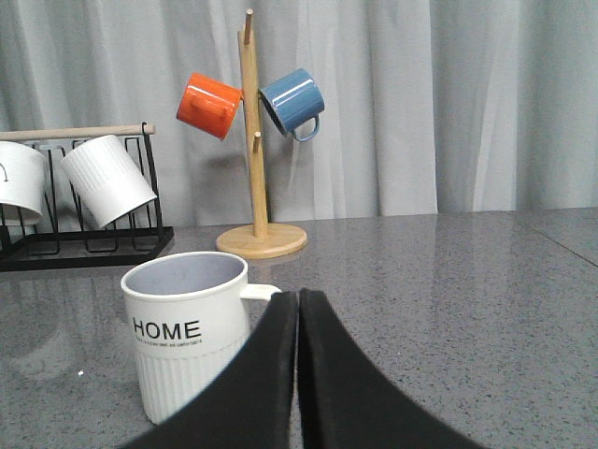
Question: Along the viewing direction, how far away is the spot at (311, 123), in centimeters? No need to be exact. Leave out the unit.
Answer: 71

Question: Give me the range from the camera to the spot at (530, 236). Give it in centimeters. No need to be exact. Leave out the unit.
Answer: 65

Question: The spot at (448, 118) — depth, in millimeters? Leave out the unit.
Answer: 747

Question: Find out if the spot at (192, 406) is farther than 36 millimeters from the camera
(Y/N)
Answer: Y.

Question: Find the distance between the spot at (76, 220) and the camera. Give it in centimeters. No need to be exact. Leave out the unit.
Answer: 74

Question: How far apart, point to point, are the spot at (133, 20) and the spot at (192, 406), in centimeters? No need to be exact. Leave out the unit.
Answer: 78

